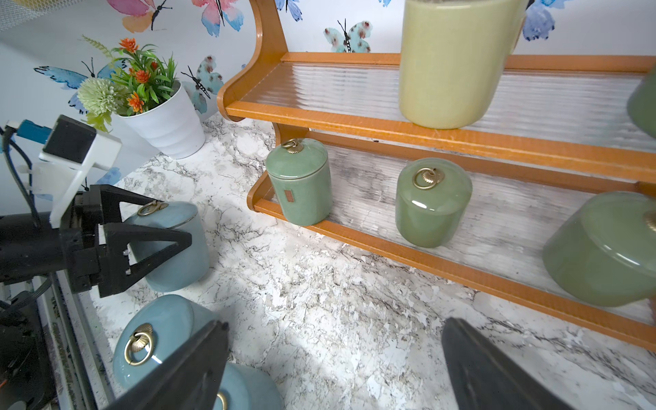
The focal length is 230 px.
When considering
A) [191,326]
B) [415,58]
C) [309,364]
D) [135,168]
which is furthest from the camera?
[135,168]

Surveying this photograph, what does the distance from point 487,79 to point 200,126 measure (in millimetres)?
541

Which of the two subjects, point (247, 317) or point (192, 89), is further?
point (192, 89)

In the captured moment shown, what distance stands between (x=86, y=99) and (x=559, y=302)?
2.343ft

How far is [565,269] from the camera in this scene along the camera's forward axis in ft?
0.720

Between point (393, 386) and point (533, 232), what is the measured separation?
0.801 feet

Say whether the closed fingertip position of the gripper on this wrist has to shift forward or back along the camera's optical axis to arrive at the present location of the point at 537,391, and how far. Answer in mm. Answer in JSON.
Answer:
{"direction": "back", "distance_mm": 36}

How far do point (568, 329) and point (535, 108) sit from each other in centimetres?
20.6

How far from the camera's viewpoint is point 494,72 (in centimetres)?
16.3

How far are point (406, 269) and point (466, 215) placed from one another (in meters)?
0.115

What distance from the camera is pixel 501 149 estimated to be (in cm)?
17.0

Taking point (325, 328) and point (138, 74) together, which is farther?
point (138, 74)

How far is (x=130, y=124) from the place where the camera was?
0.428 meters

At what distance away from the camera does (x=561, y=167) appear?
0.160 metres

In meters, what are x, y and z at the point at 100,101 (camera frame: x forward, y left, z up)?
(0.403, 0.403, 0.167)

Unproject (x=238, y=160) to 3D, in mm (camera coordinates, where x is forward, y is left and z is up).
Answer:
(476, 189, 84)

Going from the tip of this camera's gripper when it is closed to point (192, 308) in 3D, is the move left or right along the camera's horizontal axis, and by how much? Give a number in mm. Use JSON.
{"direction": "left", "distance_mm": 138}

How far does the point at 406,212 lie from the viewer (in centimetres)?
25.2

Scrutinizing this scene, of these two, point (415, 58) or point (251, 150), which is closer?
point (415, 58)

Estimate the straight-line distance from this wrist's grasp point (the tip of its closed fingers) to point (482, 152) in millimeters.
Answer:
167

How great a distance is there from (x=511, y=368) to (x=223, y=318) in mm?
308

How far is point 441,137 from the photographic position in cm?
18.6

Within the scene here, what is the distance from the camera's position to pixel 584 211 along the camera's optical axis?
20.2cm

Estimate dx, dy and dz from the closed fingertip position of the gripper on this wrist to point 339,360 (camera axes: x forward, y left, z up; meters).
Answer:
(0.151, -0.010, -0.106)

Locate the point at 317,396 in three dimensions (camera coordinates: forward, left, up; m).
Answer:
(0.231, 0.012, -0.182)

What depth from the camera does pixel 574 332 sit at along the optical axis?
22.7 cm

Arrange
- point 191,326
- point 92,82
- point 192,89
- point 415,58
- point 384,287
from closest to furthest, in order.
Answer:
point 415,58, point 191,326, point 384,287, point 92,82, point 192,89
